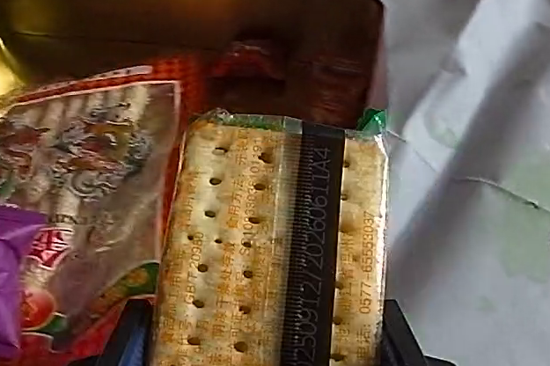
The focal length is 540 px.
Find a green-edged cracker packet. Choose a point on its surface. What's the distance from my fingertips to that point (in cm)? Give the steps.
Where the fingertips would meet: at (264, 316), depth ≈ 12.9 cm
Green-edged cracker packet: at (273, 318), depth ≈ 10.3 cm
Forward = object depth - fingertip depth = 10.3 - 12.9 = -2.6 cm
Right of the fingertips ≈ 0.2 cm
Down from the fingertips ≈ -0.7 cm
Total distance = √(forward² + right² + down²) = √((-2.6)² + 0.2² + (-0.7)²) = 2.7 cm
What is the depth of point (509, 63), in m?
0.28
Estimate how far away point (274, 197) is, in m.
0.11
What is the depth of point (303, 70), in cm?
28.8
